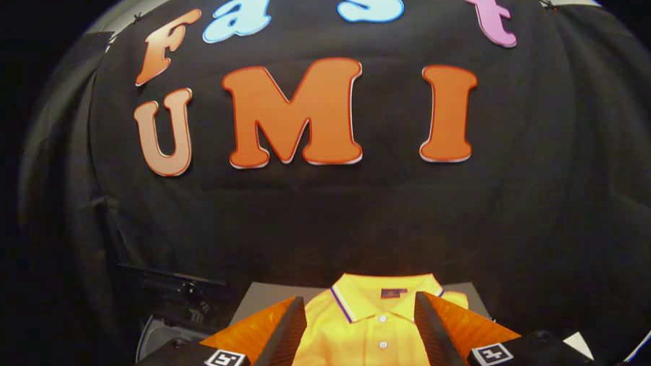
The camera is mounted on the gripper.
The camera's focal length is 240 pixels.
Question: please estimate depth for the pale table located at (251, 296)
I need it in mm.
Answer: roughly 341 millimetres

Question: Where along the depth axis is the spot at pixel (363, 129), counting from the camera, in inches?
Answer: roughly 22.6 inches

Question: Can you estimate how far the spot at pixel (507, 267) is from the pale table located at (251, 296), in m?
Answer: roughly 0.881 metres

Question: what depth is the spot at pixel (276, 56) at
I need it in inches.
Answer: roughly 21.0 inches

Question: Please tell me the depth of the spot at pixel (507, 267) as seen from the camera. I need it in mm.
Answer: roughly 646 millimetres

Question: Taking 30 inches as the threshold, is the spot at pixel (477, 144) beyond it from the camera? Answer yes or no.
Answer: no

